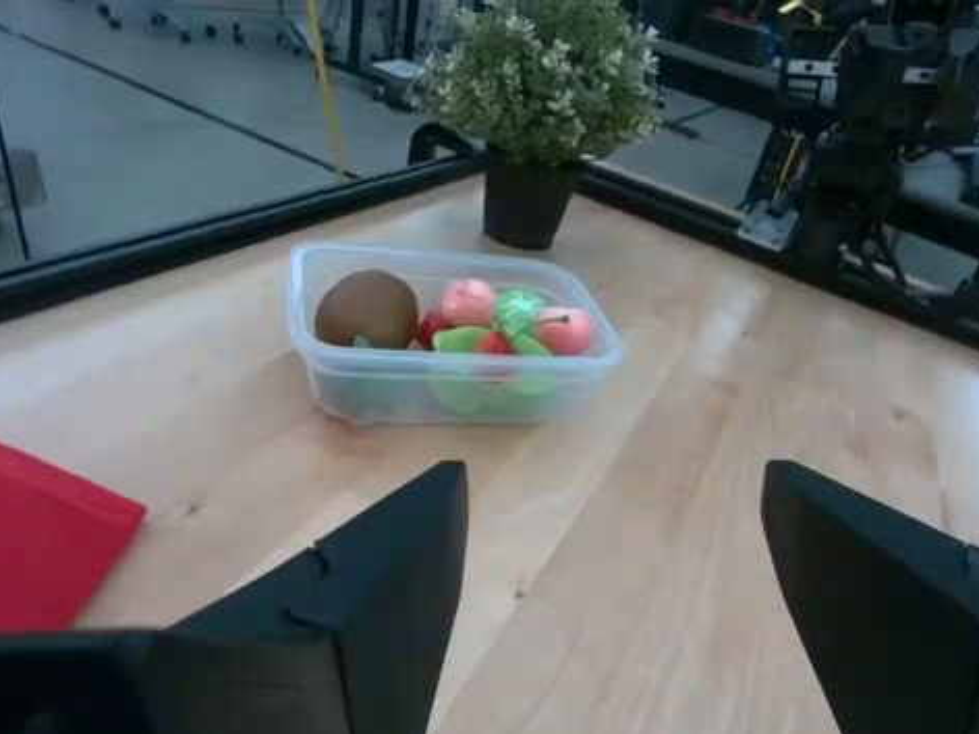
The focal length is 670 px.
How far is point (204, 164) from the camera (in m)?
2.31
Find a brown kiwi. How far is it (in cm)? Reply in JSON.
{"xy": [370, 303], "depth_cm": 36.0}
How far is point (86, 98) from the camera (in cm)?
257.8
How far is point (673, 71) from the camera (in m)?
1.06
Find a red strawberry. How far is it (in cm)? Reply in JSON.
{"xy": [434, 322], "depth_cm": 38.7}
